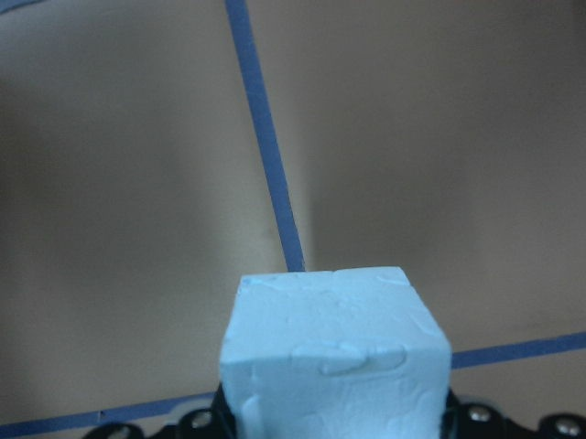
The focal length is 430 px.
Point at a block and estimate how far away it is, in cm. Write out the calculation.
Location: (334, 354)
Edges: (221, 353), (450, 353)
Size in the image = 450 - 221 = 229 px
Actual size: about 5.8 cm
Depth = focal length * actual size / size in the image = 430 * 5.8 / 229 = 10.9 cm
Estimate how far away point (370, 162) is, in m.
0.21
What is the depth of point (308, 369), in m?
0.11
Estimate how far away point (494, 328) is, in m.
0.23
